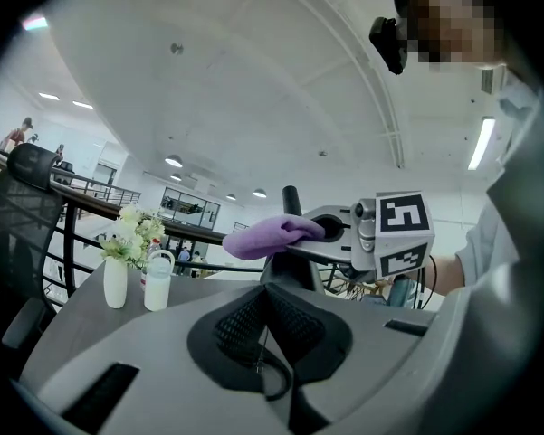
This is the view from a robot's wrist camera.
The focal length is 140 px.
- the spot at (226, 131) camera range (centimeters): 312.7
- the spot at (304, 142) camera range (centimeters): 316.4
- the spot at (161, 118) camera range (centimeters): 246.4
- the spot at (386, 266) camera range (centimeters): 11.8
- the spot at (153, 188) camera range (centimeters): 496.4
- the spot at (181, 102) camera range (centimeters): 209.3
